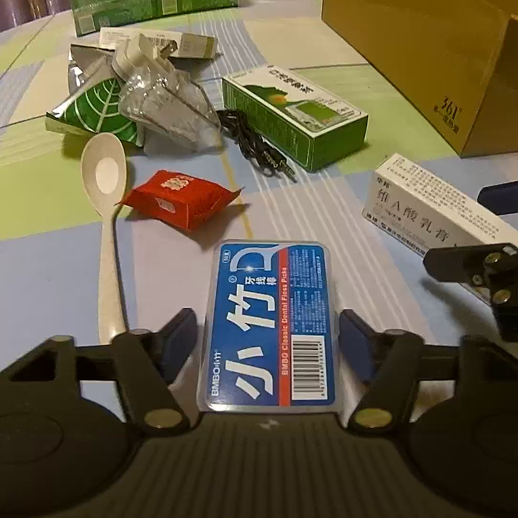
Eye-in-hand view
Q1. need width of the blue label near (269, 355)
Answer in cm. Leave out the unit.
A1. 4.6

Q2. What's the as-the-crow-flies distance from the white spoon near (103, 160) to the blue label near (269, 355) in cm? Leave out the unit.
A2. 18.3

